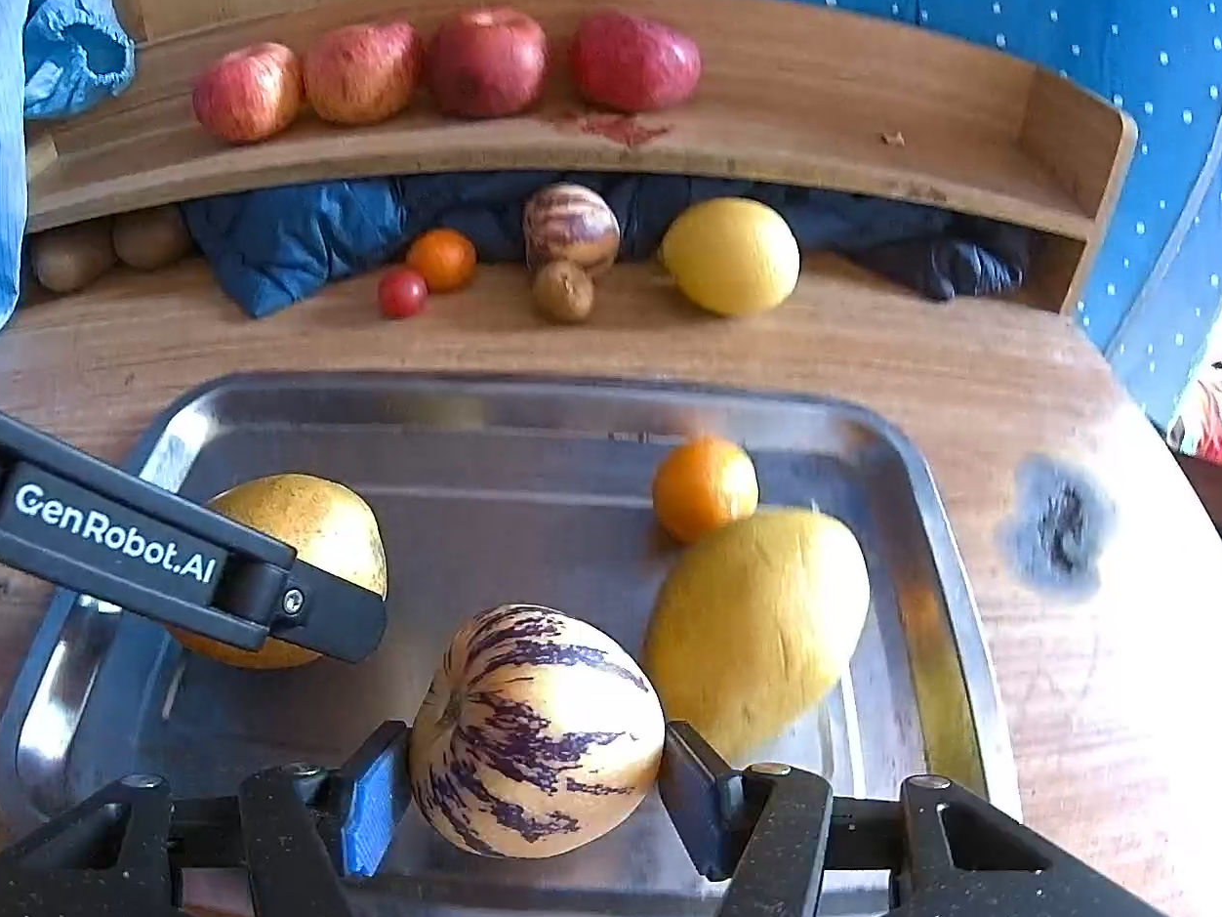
<question>The striped round fruit at (536, 745) width?</question>
<answer>4.3 cm</answer>
<question>Depth comparison between the pale fruit at (758, 613) and the striped round fruit at (536, 745): which is farther?</question>
<answer>the pale fruit</answer>
<question>Can you tell me whether the metal tray or the small brown fruit at (563, 292) is closer to the camera?</question>
<answer>the metal tray</answer>
